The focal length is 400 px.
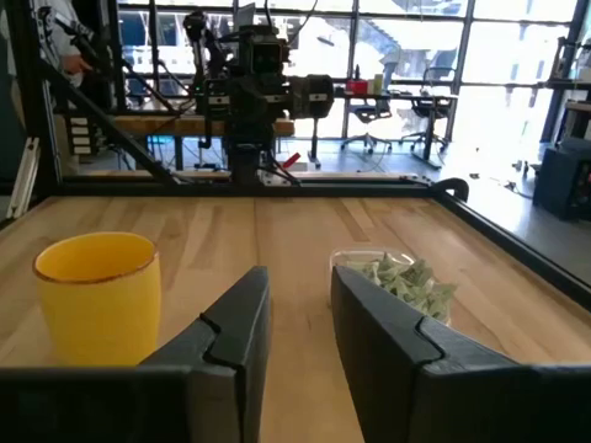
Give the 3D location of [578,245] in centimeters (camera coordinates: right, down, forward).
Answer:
(196.0, 16.7, 289.2)

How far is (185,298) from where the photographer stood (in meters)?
0.42

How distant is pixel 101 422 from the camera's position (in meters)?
0.03

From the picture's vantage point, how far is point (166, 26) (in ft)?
13.05

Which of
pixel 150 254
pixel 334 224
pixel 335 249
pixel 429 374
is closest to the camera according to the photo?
pixel 429 374

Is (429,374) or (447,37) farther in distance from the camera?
(447,37)

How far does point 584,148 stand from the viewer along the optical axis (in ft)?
10.78

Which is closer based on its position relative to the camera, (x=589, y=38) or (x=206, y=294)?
(x=206, y=294)

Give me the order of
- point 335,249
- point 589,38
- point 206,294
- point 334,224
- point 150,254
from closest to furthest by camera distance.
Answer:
point 150,254, point 206,294, point 335,249, point 334,224, point 589,38

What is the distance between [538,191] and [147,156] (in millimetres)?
3762

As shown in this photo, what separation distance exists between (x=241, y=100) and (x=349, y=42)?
4457 mm

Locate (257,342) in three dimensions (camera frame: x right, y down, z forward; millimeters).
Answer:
(-7, 22, 72)

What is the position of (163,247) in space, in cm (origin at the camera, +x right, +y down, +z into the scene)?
(-18.1, 3.6, 53.5)

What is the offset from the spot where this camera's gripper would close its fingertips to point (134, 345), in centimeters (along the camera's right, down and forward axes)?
(-12.4, 7.4, 18.2)

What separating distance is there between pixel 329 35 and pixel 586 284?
4.60m

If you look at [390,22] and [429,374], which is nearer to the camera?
[429,374]

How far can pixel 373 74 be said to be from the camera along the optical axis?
182.87 inches

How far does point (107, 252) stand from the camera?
323mm

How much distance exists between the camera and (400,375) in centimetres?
6.7

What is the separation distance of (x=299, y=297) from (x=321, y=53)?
15.115 ft

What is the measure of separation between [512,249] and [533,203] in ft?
11.87

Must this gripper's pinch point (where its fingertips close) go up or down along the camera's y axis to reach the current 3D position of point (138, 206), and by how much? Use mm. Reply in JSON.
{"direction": "up", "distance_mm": 45}

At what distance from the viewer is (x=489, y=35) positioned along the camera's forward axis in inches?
178.08

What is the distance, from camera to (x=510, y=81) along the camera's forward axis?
466.5 centimetres

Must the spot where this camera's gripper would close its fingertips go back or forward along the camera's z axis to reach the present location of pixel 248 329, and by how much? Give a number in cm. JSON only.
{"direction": "back", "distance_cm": 4.1}

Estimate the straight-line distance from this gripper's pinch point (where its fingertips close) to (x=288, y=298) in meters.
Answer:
0.33

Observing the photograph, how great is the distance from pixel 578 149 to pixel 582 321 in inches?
138.55
